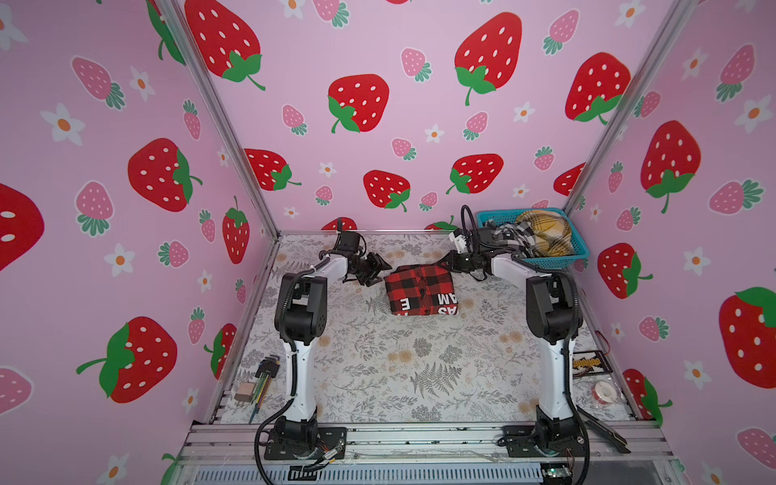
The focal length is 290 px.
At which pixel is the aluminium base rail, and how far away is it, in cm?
(372, 445), 76.6 cm
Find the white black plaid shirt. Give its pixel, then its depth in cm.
(519, 235), 109.9 cm
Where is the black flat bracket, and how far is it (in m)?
(606, 432), 0.758 m
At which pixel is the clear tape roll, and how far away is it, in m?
(603, 392), 0.826 m
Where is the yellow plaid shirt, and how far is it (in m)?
(553, 233), 1.086 m
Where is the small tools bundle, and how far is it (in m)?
(268, 370), 0.853 m
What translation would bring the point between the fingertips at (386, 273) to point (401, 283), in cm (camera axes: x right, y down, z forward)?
5.1, 2.9, -5.8
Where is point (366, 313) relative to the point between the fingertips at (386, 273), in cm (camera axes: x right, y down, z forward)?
-6.8, 13.4, -4.6
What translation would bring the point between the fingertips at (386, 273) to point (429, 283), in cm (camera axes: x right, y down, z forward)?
14.4, 3.1, -5.7
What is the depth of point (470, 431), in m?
0.784
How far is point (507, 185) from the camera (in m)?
1.104
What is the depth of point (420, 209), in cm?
119.0
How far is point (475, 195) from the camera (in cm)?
113.8
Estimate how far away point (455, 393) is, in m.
0.836
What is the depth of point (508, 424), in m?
0.775
